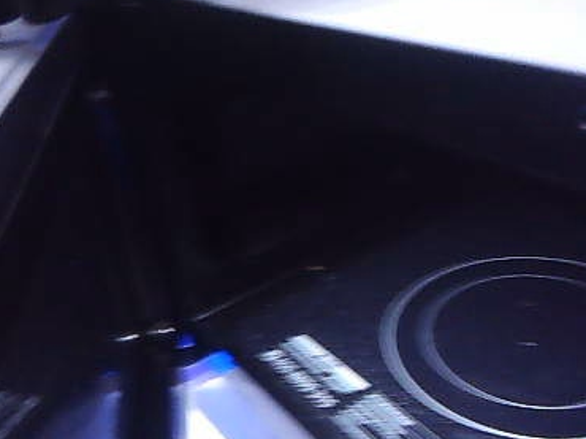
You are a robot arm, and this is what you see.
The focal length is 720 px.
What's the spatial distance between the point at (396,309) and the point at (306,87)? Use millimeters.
Around 242 mm.
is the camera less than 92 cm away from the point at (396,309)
Yes.
